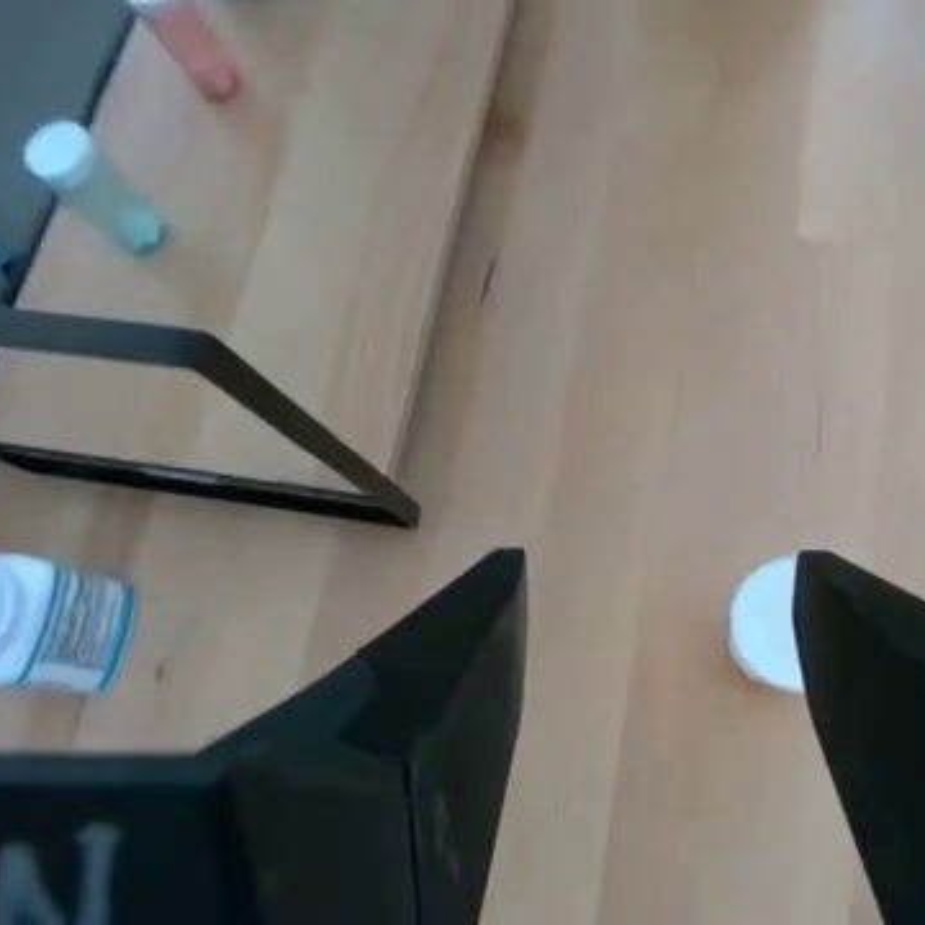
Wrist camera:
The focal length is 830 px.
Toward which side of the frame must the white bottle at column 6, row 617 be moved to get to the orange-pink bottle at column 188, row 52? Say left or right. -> right
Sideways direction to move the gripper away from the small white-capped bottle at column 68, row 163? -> right
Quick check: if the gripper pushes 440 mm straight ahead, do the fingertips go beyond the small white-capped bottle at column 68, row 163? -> yes
